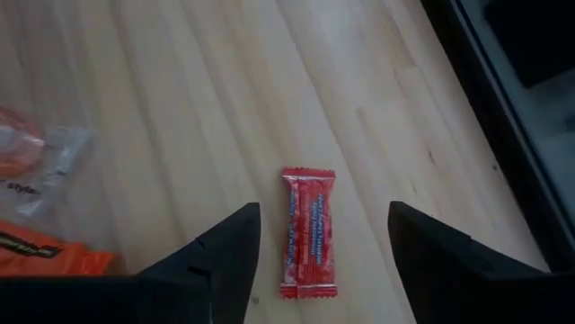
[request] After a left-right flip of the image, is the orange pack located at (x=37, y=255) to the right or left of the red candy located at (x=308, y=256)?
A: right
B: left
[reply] A
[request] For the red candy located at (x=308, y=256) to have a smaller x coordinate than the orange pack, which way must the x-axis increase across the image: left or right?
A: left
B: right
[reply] A
